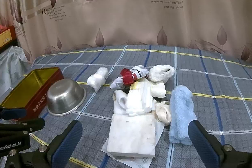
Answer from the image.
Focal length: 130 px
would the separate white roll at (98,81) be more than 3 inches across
No.

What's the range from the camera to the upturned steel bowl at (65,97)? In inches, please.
10.8 inches.

